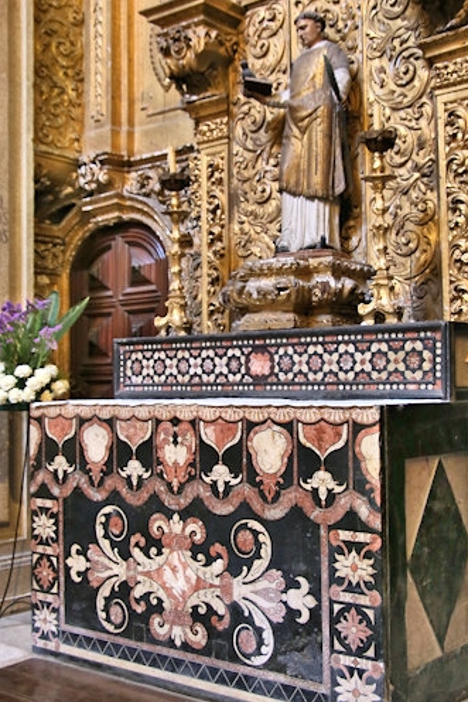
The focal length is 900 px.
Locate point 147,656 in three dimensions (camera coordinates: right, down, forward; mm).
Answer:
(-320, 1132, 3345)

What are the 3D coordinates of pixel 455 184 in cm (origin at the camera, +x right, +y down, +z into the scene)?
(102, -76, 410)

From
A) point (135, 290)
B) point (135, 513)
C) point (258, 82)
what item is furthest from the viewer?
point (135, 290)

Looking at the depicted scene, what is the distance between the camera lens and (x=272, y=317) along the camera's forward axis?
433 centimetres

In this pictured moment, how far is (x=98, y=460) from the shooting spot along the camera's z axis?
3567mm

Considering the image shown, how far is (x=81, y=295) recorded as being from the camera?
6061mm

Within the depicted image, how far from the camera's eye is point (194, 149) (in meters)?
5.43

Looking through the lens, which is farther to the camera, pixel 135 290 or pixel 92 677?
pixel 135 290

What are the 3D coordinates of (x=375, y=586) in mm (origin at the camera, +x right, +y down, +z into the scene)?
(429, 714, 2720)

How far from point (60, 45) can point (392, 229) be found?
2.84 metres

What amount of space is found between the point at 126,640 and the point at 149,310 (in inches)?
106

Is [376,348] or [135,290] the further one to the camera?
[135,290]

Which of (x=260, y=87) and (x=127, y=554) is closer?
(x=127, y=554)

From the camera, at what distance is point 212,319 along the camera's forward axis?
5.12m

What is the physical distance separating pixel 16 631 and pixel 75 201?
2.85 m

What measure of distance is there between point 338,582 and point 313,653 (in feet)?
0.85

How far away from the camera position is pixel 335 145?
4451mm

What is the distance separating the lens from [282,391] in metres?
3.40

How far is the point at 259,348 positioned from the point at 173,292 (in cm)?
122

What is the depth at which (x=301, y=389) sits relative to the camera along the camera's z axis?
3346 millimetres

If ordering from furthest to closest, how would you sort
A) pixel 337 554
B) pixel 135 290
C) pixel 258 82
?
pixel 135 290 → pixel 258 82 → pixel 337 554

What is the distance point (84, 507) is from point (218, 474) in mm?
722

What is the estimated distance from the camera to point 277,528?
299cm
